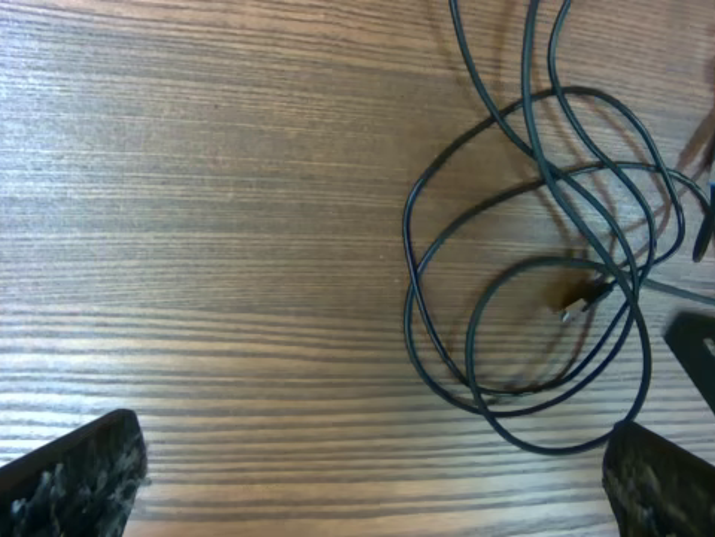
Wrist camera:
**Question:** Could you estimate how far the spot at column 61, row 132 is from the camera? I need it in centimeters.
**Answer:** 20.7 cm

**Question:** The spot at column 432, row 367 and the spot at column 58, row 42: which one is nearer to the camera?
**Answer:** the spot at column 58, row 42

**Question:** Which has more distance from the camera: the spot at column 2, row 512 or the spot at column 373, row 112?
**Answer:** the spot at column 373, row 112

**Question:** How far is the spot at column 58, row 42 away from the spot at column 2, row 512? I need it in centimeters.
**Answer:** 19.9 cm

